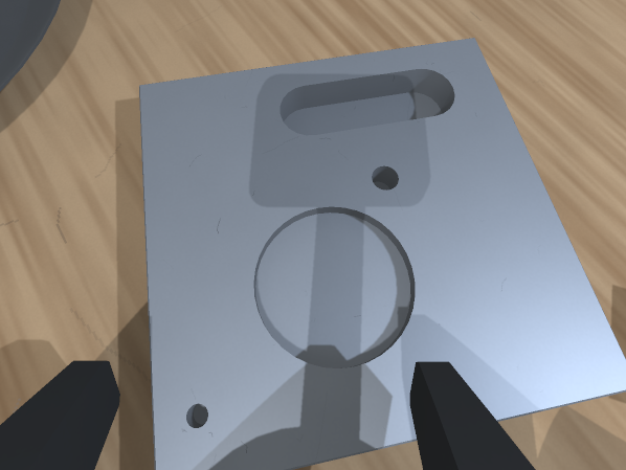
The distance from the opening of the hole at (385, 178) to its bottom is 11 millimeters.
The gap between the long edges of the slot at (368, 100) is 21 millimeters.
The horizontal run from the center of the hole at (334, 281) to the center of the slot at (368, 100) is 64 millimeters.
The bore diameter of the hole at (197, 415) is 5 millimeters.
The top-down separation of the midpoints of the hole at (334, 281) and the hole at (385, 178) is 37 millimeters.
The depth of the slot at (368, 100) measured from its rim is 13 millimeters.
